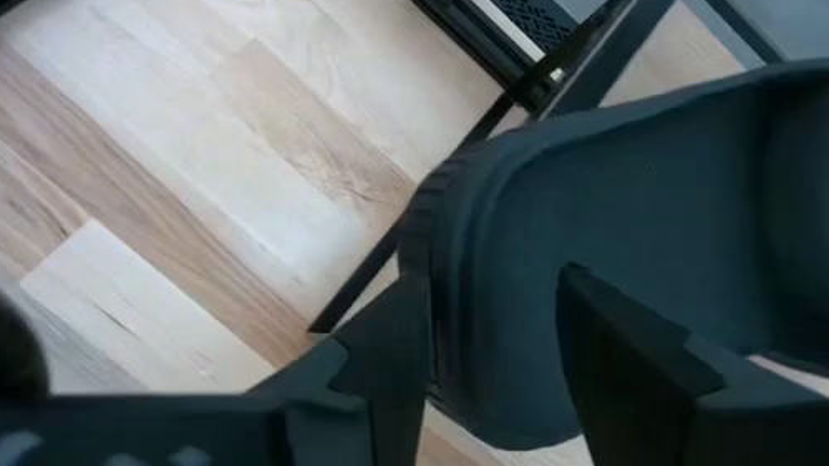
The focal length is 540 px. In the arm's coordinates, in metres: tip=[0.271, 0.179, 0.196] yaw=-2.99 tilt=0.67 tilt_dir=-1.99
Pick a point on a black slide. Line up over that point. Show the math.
Black slide: at (748, 194)
Going straight down, the gripper lands at: (320, 302)
Gap right in the picture ≈ 0.096 m
Gap up in the picture ≈ 0.031 m
Picture right, in the arm's axes = (cos(yaw), sin(yaw)) = (cos(-2.99), sin(-2.99)) = (-0.989, -0.151)
Picture up, in the arm's axes = (-sin(yaw), cos(yaw)) = (0.151, -0.989)
Move = gap right * picture right + gap up * picture up = 0.096 * (-0.989, -0.151) + 0.031 * (0.151, -0.989) = (-0.090, -0.045) m
New position = tip + move = (0.271, 0.179) + (-0.090, -0.045) = (0.181, 0.134) m
Length of the move = sqrt((-0.090)^2 + (-0.045)^2) = 0.101 m
Lined up before moving (within 0.02 m)? 0.101 >= 0.02, so no
